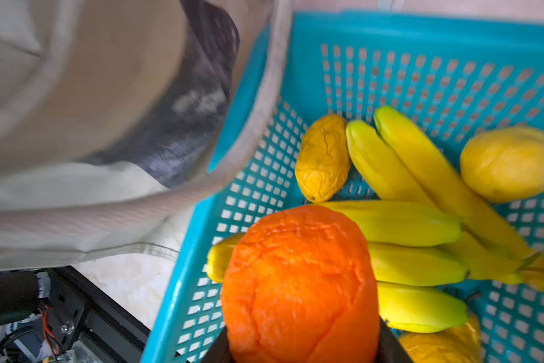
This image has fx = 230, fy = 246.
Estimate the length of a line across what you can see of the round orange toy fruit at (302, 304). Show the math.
True size ≈ 4.8 cm
Edge pixels: (222, 304), (377, 304)
Size in the image = 377 − 222 = 155 px
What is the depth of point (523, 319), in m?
0.16
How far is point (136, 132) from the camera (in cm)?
14.8
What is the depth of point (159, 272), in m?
0.30
